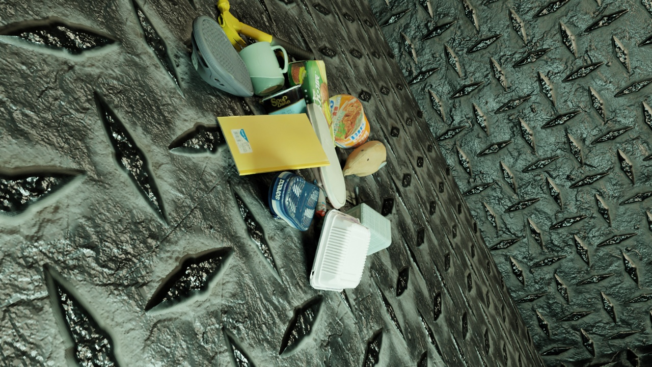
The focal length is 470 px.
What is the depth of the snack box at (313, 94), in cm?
121.9
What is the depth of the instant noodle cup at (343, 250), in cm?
102.5
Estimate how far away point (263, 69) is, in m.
1.068
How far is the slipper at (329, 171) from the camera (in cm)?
106.7
